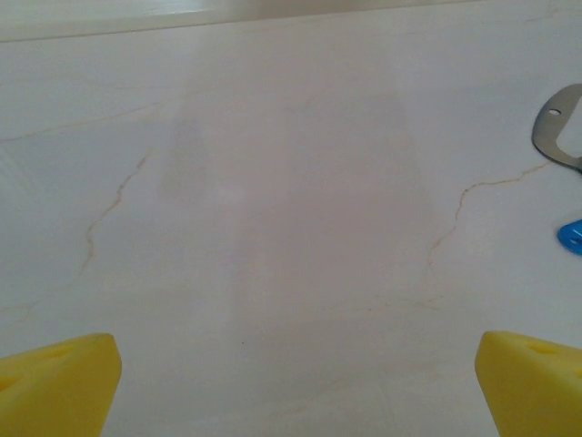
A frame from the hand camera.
**What's the distance from my viewpoint to the spot at (x=363, y=313)? Measure in cm.**
16.7 centimeters

**At what distance from the camera does the spot at (x=268, y=422) appear? Measure in cm.**
13.8 centimeters

**What is the depth value of the spot at (x=338, y=394)? Measure in cm.**
14.4 centimeters

**Check if the spot at (x=115, y=369) is closer to camera than the spot at (x=277, y=164). Yes or no?**
yes

